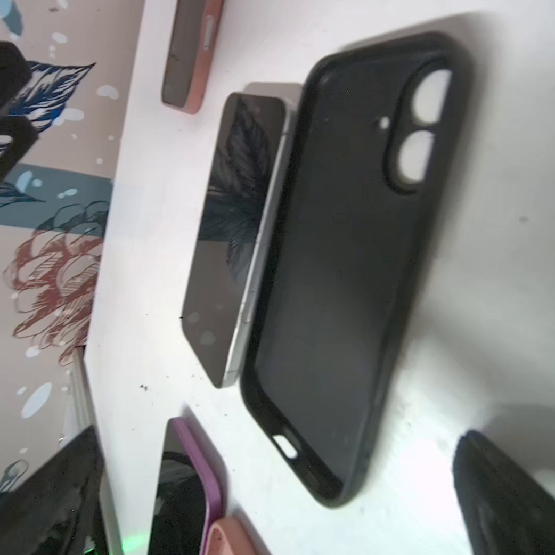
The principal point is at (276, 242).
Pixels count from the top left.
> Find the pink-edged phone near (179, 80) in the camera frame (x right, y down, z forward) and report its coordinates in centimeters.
(-7.6, -11.8, 27.6)
